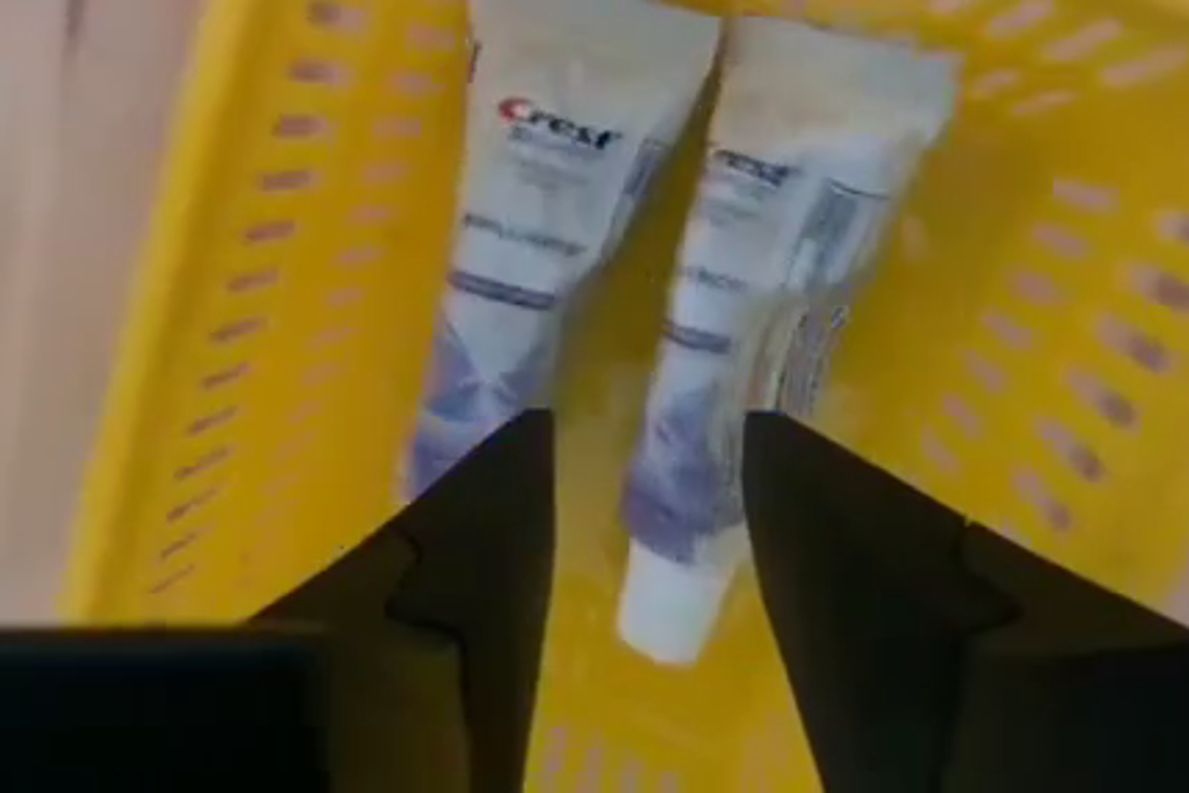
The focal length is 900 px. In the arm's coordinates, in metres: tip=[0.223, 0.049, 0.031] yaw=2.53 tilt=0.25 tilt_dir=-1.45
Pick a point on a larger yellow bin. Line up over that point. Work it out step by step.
Larger yellow bin: at (1165, 209)
Spot straight below the gripper: (666, 416)
Offset right in the picture ≈ 0.056 m
Offset up in the picture ≈ 0.031 m
Picture right, in the arm's axes = (cos(yaw), sin(yaw)) = (cos(2.53), sin(2.53)) = (-0.819, 0.574)
Picture up, in the arm's axes = (-sin(yaw), cos(yaw)) = (-0.574, -0.819)
Move = offset right × picture right + offset up × picture up = 0.056 × (-0.819, 0.574) + 0.031 × (-0.574, -0.819) = (-0.064, 0.007) m
Goal = tip + move = (0.223, 0.049) + (-0.064, 0.007) = (0.159, 0.056) m
Distance to move = √((-0.064)² + 0.007²) = 0.064 m
Lined up to begin with (within 0.02 m)? 0.064 ≥ 0.02, so no
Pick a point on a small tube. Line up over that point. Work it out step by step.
Small tube: at (832, 112)
Spot straight below the gripper: (666, 416)
Offset right in the picture ≈ 0.020 m
Offset up in the picture ≈ 0.042 m
Picture right, in the arm's axes = (cos(yaw), sin(yaw)) = (cos(2.53), sin(2.53)) = (-0.819, 0.574)
Picture up, in the arm's axes = (-sin(yaw), cos(yaw)) = (-0.574, -0.819)
Move = offset right × picture right + offset up × picture up = 0.020 × (-0.819, 0.574) + 0.042 × (-0.574, -0.819) = (-0.040, -0.023) m
Goal = tip + move = (0.223, 0.049) + (-0.040, -0.023) = (0.183, 0.026) m
Distance to move = √((-0.040)² + (-0.023)²) = 0.046 m
Lined up to begin with (within 0.02 m)? 0.046 ≥ 0.02, so no
